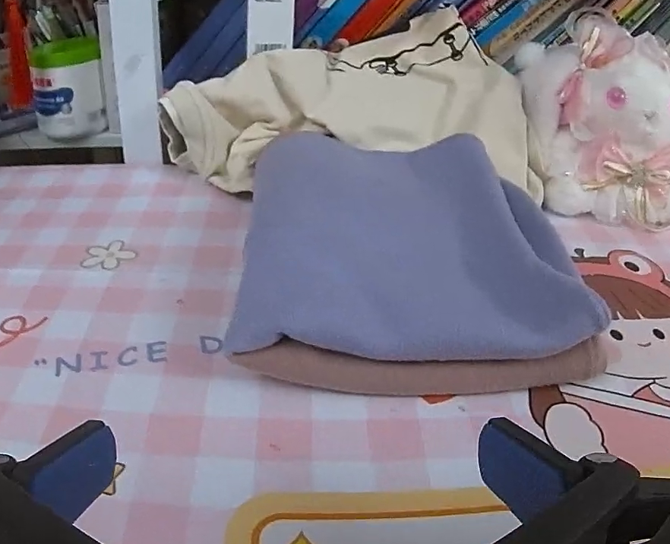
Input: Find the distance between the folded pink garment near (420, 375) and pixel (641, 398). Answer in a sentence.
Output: I'd say 13.7 cm.
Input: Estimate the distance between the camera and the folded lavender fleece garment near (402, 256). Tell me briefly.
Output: Approximately 31.8 cm.
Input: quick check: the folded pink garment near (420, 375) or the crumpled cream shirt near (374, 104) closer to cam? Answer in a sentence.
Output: The folded pink garment is closer.
